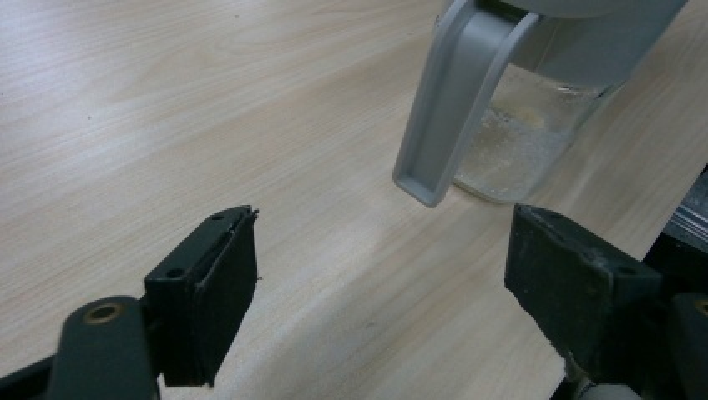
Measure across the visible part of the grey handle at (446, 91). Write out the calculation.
Actual size ~ 2.1 cm
Edge pixels: (423, 78), (483, 111)
Size in pixels = sqrt((483 - 423)**2 + (111 - 78)**2) = 68 px
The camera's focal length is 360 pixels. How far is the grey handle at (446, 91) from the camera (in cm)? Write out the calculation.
Depth = focal length * actual size / size in pixels = 360 * 2.1 / 68 = 11.1 cm
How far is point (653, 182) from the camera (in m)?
0.19
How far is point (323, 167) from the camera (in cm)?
17.9
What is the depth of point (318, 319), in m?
0.13
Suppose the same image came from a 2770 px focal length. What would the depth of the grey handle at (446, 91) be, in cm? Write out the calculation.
Depth = focal length * actual size / size in pixels = 2770 * 2.1 / 68 = 85.5 cm
